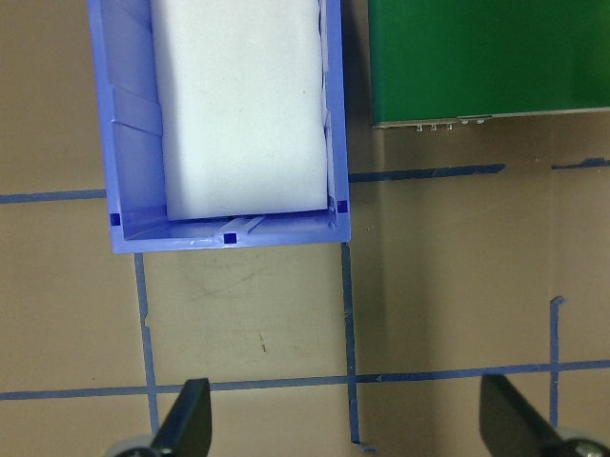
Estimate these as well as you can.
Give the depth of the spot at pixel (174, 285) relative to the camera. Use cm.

approx. 52 cm

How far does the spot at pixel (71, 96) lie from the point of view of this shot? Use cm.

approx. 50 cm

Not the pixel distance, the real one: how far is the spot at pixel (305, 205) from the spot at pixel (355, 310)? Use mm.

approx. 143 mm

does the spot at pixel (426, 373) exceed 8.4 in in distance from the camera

yes

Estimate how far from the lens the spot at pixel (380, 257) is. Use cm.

approx. 51 cm

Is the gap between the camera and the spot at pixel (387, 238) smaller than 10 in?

no

